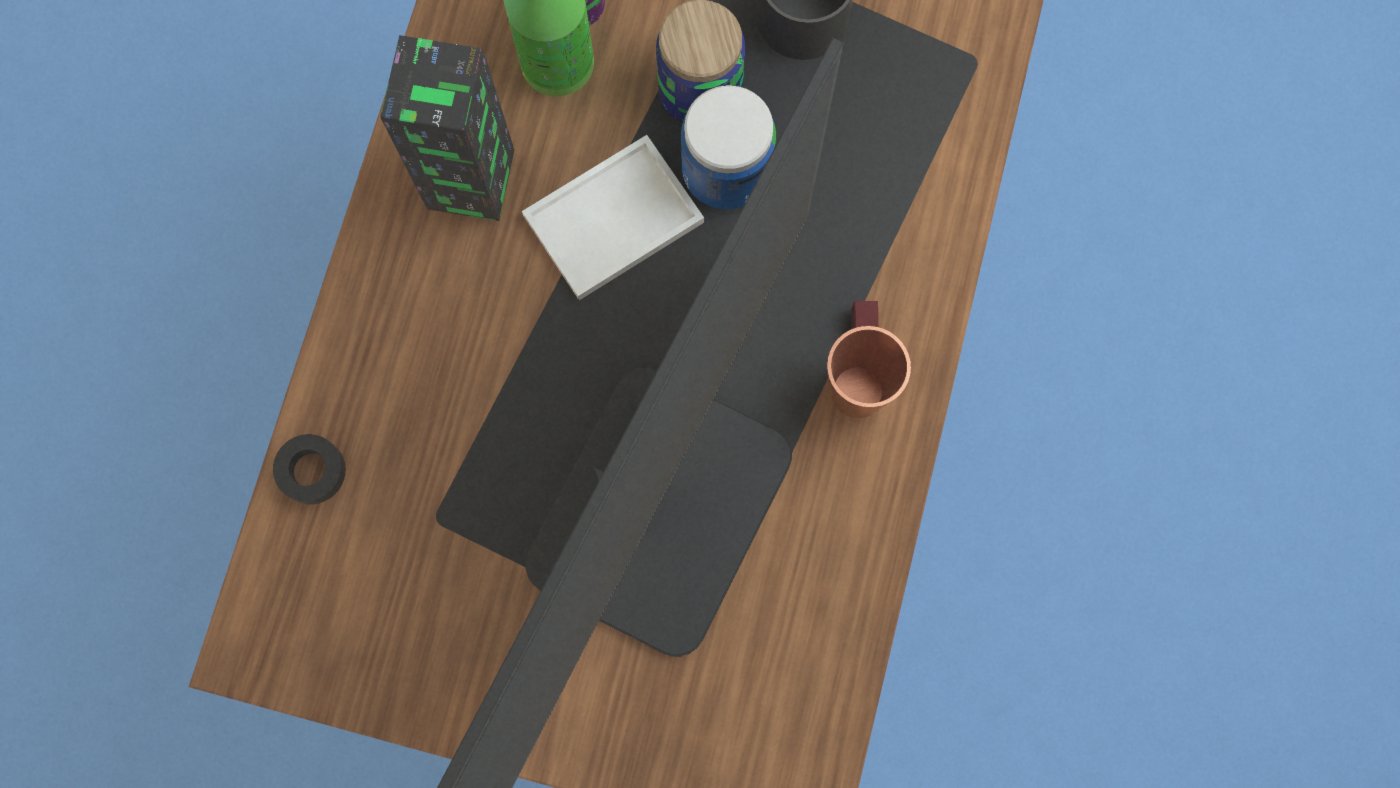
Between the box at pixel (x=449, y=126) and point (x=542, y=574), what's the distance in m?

About 0.39 m.

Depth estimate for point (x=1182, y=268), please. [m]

About 2.20 m.

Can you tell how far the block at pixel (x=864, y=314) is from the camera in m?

About 1.38 m.

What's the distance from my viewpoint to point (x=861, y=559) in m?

About 1.36 m.

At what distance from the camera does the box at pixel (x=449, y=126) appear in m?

About 1.22 m.

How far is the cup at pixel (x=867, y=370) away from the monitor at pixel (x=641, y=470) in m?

About 0.39 m.

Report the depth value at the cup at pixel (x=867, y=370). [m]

About 1.39 m.

